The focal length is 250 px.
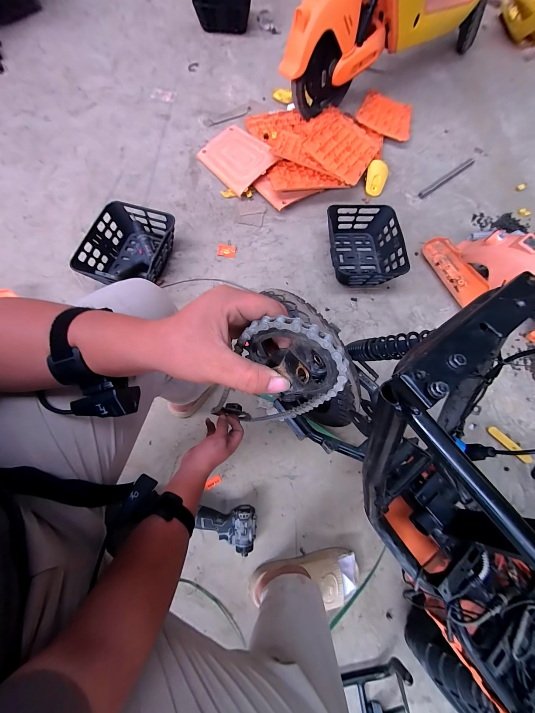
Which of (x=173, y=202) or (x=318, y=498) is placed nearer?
(x=318, y=498)

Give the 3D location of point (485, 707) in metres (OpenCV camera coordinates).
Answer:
(0.391, 0.631, 0.449)

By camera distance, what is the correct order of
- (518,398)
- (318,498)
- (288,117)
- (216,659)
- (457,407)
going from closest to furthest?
(216,659)
(457,407)
(318,498)
(518,398)
(288,117)

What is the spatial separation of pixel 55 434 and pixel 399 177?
5.064 ft

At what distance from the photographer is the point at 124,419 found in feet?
1.184

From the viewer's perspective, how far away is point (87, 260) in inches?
33.55

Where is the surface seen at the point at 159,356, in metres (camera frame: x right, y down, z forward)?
(-0.088, 0.000, 0.204)

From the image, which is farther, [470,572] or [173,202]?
[173,202]

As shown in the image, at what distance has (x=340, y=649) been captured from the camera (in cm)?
62.8

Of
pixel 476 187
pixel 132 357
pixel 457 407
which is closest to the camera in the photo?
pixel 132 357

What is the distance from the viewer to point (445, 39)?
60.66 inches

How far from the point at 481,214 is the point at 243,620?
1.707m

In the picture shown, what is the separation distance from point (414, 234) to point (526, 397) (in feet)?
2.383

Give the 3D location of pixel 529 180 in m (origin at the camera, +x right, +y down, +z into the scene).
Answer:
(1.222, -0.821, 1.166)

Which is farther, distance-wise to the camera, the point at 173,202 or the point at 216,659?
the point at 173,202

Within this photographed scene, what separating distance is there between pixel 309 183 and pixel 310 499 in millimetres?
1173

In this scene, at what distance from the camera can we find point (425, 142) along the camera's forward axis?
1241 mm

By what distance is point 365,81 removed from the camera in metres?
1.417

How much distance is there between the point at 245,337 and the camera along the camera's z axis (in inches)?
8.20

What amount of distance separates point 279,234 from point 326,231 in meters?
0.199

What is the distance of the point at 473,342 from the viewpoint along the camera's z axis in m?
0.224

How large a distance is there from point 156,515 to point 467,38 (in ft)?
8.759

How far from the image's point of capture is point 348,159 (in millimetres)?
1071
